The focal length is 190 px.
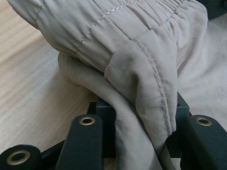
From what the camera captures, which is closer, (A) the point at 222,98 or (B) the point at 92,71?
(B) the point at 92,71

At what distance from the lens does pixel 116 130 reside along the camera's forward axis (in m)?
0.077

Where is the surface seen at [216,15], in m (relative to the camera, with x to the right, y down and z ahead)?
(0.088, -0.060, 0.155)

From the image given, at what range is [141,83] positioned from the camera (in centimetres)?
7.1

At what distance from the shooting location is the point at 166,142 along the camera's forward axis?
0.076 metres

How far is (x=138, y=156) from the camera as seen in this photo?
0.237ft

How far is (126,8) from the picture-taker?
0.263ft

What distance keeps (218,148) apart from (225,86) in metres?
0.095

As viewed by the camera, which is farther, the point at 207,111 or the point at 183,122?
the point at 207,111

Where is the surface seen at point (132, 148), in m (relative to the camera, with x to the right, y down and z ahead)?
(0.007, 0.025, 0.073)

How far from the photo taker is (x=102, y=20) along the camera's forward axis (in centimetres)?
7.4

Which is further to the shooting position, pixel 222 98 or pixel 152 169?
pixel 222 98

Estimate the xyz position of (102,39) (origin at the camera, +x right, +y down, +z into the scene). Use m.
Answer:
(-0.004, -0.018, 0.074)

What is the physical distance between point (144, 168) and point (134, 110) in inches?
0.92

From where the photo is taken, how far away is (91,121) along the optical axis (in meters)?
0.074

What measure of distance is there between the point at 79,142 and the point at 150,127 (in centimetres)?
3.1

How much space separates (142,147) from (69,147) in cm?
3.1

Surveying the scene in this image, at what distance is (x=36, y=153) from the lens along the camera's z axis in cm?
5.9

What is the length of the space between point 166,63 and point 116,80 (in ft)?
0.070

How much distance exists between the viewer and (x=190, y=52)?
0.124m

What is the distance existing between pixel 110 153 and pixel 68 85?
0.192 ft
